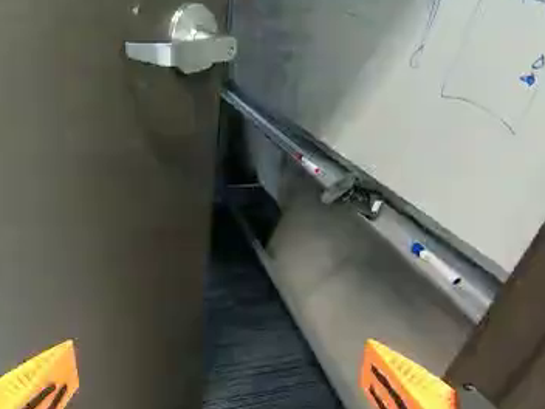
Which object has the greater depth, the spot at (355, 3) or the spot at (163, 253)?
The spot at (355, 3) is further away.
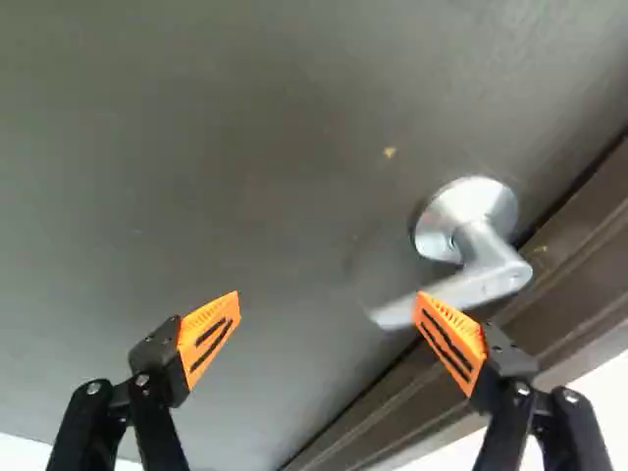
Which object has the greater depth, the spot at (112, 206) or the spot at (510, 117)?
The spot at (112, 206) is further away.
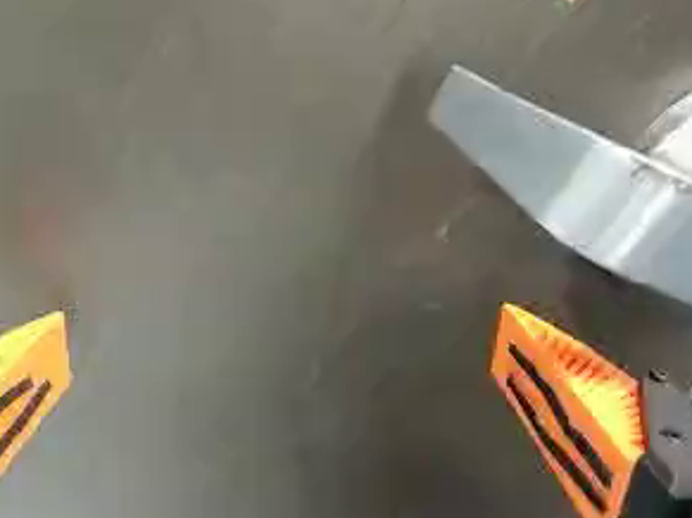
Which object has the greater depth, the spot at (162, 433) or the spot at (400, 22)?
The spot at (162, 433) is further away.
